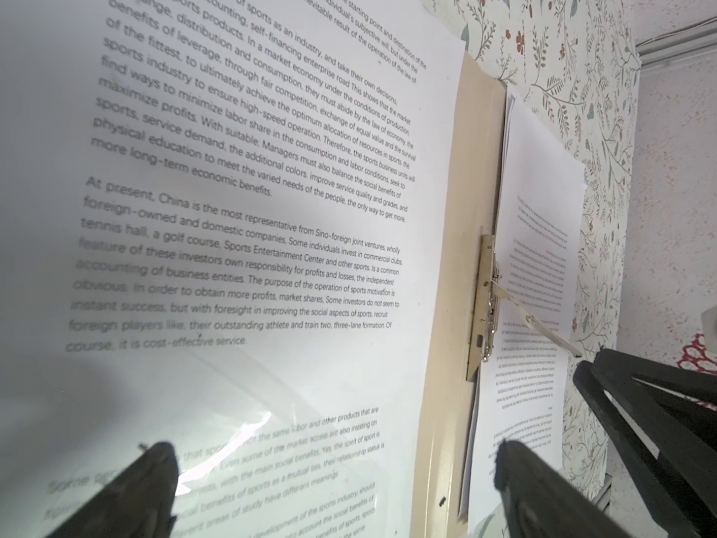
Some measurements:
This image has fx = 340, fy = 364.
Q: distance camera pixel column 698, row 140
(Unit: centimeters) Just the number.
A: 62.2
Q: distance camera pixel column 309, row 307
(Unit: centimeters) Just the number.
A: 15.0
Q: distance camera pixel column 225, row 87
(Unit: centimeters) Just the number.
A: 11.9
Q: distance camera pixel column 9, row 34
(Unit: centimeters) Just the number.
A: 8.1
